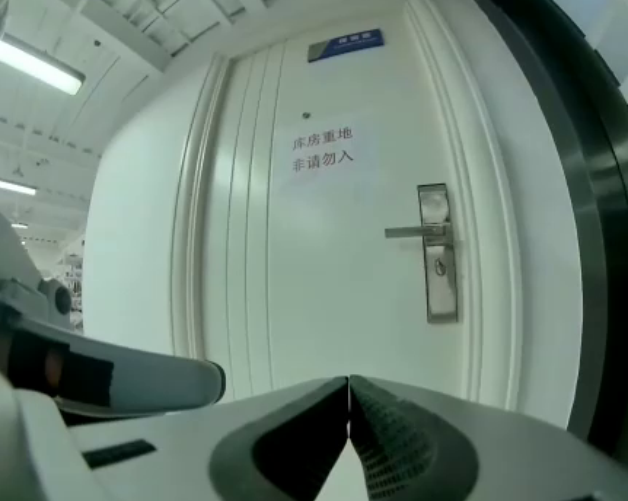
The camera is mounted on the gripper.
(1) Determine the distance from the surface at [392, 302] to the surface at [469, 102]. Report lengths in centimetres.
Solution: 56.9 centimetres
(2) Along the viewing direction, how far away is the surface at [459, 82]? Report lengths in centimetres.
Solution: 46.1 centimetres
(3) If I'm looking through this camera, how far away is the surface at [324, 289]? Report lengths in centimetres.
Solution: 56.4 centimetres
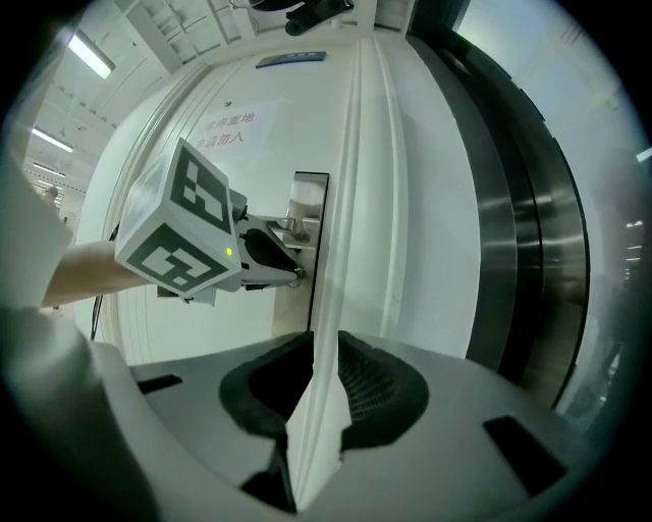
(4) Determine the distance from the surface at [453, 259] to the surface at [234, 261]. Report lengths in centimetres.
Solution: 31.5 centimetres
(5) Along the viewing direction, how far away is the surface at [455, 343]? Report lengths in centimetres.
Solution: 21.1 centimetres
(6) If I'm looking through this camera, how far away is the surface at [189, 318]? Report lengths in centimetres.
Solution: 27.0 centimetres
